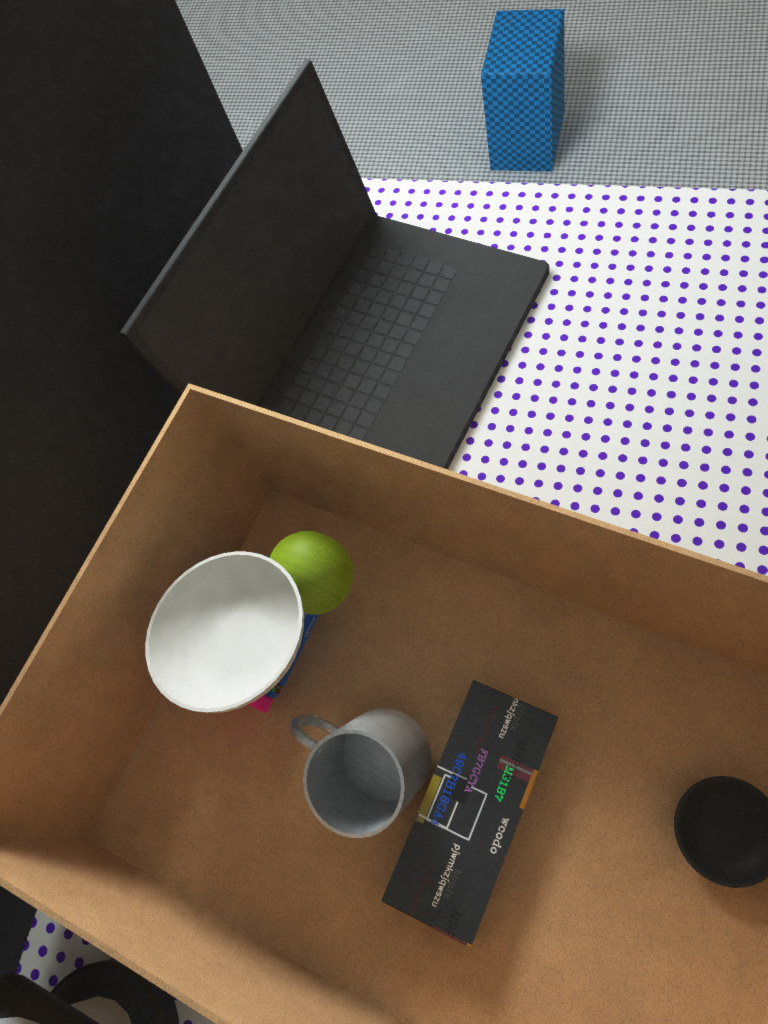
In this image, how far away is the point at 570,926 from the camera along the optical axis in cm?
68.2

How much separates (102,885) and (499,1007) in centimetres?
34.0

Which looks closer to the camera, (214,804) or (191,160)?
(214,804)

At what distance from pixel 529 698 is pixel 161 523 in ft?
1.22

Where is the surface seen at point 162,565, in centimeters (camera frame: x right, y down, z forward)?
(-20.4, 4.9, 75.1)

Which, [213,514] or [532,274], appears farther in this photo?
[532,274]

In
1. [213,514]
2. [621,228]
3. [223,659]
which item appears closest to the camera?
[223,659]

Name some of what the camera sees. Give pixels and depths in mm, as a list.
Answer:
- bowl (724, 831): 682 mm
- box (470, 813): 693 mm

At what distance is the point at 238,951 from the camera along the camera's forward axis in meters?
0.66

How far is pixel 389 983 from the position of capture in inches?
27.25

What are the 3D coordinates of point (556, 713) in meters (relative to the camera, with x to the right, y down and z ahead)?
(0.158, 0.185, 0.749)

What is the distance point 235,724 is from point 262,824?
9.8 centimetres

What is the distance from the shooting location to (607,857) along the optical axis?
0.70 meters

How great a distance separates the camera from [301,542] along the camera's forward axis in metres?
0.71

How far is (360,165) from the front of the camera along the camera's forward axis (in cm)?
203.9

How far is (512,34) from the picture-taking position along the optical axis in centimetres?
172.9

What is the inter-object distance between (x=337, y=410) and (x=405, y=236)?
0.24 m

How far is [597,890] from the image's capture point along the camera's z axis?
68.8 centimetres
